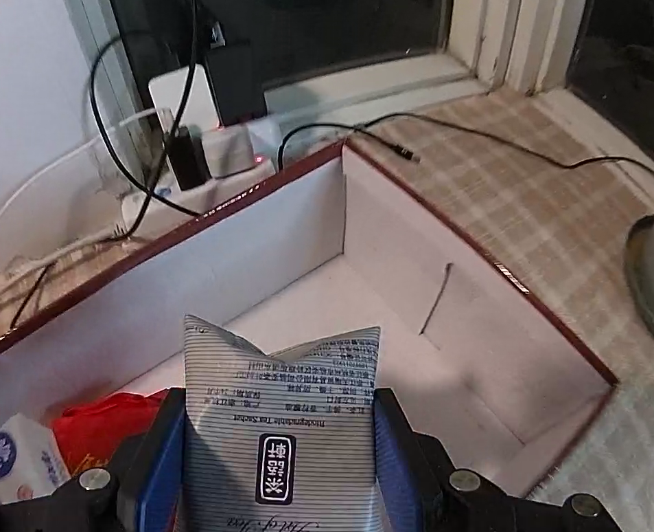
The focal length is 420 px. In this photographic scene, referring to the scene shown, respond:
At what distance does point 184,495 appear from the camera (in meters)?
0.093

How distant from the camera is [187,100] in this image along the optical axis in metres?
0.283

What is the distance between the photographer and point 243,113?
308 millimetres

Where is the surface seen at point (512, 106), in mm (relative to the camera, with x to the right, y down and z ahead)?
(218, -184, 432)

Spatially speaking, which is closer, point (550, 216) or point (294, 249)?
point (294, 249)

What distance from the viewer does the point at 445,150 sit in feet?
1.253

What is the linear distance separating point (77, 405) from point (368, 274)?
19.8cm

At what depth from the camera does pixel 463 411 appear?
9.01 inches

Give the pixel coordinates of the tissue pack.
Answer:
(2, 465)

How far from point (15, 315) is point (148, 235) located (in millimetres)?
129

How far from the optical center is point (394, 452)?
0.090m

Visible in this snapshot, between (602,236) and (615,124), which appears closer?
(602,236)

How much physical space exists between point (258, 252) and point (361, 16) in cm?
29.7

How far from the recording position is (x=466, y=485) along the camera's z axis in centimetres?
7.4

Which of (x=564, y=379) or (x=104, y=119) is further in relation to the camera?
(x=104, y=119)

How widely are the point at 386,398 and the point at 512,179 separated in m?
0.314

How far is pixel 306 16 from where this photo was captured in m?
0.350

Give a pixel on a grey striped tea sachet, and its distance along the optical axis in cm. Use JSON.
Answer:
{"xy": [280, 451], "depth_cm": 10.0}

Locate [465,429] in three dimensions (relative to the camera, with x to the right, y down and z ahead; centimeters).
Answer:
(8.2, 9.2, 22.2)
